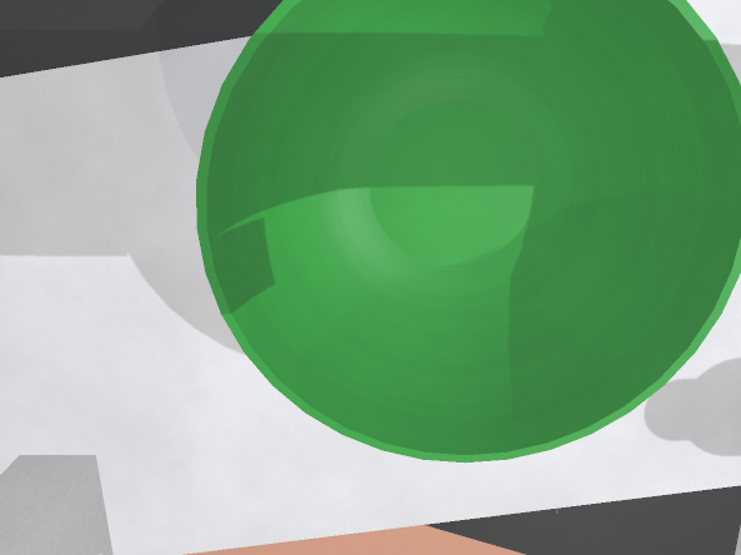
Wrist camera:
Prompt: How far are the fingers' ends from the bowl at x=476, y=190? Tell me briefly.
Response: Straight-line range from the fingertips to the bowl: 15.4 cm.

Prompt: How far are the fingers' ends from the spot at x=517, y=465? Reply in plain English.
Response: Straight-line range from the fingertips to the spot at x=517, y=465: 20.0 cm.

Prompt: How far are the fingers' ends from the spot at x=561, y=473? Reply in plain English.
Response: Straight-line range from the fingertips to the spot at x=561, y=473: 20.9 cm.

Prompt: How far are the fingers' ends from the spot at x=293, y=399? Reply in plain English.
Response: Straight-line range from the fingertips to the spot at x=293, y=399: 10.5 cm.

